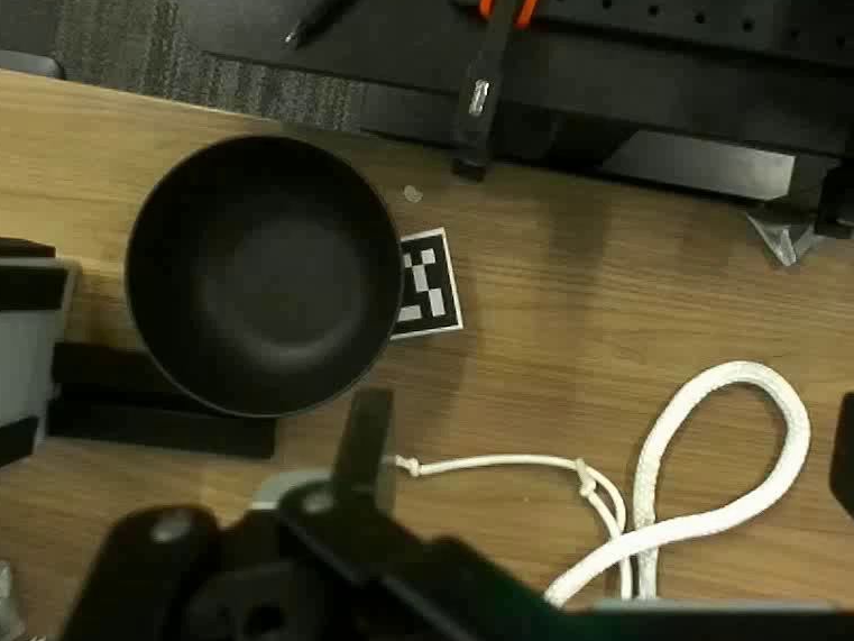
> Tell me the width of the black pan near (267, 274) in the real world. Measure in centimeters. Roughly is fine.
Approximately 17 centimeters.
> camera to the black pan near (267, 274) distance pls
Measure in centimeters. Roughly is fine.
Approximately 57 centimeters.
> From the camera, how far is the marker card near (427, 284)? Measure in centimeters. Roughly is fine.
Approximately 55 centimeters.
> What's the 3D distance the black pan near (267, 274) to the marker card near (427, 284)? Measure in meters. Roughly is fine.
Approximately 0.11 meters.
